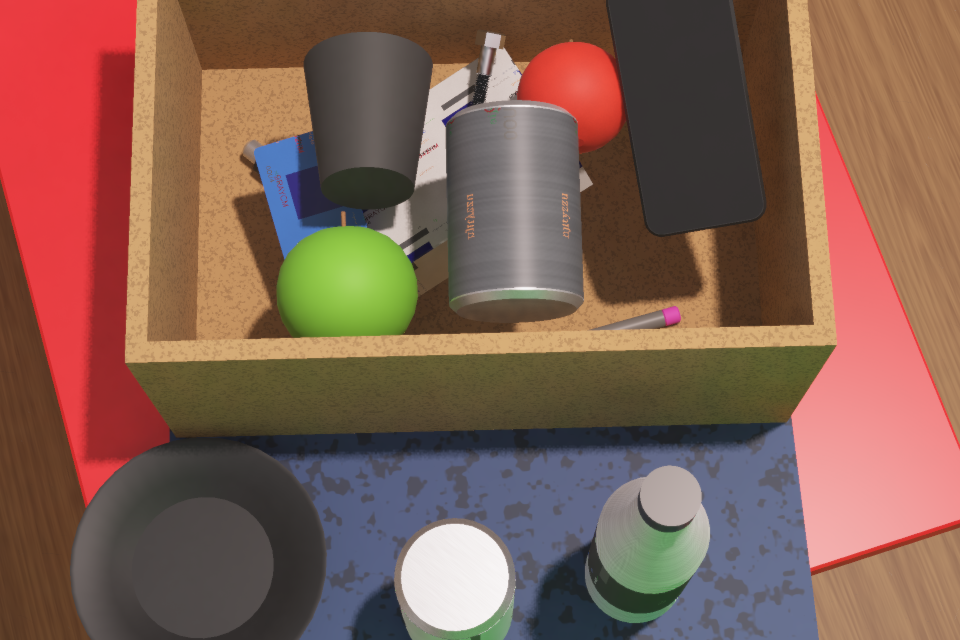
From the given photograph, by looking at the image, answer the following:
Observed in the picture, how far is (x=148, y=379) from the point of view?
100.5 cm

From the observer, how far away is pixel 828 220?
117.6 centimetres

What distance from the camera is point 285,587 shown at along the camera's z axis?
3.600 feet

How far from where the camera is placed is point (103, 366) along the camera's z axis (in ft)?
3.769

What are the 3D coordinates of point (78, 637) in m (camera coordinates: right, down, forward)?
(-0.381, 0.301, 1.732)

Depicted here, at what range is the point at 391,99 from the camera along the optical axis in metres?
1.039

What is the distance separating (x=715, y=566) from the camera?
1.110 metres

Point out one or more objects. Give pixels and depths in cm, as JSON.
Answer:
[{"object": "plate", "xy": [199, 548], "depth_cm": 111.0}, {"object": "cup", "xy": [367, 116], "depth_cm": 103.2}]

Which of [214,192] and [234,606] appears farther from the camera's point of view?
[214,192]

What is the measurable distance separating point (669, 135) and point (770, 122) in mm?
93

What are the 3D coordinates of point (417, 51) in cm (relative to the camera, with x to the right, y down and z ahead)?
(-3.6, -15.6, 105.8)

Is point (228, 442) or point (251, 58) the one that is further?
point (251, 58)

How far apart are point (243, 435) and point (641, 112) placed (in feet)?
1.048

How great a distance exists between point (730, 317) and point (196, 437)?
0.342 metres

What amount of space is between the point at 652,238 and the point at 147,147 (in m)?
0.338

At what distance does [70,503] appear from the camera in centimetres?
177.0

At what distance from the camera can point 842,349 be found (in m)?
1.151
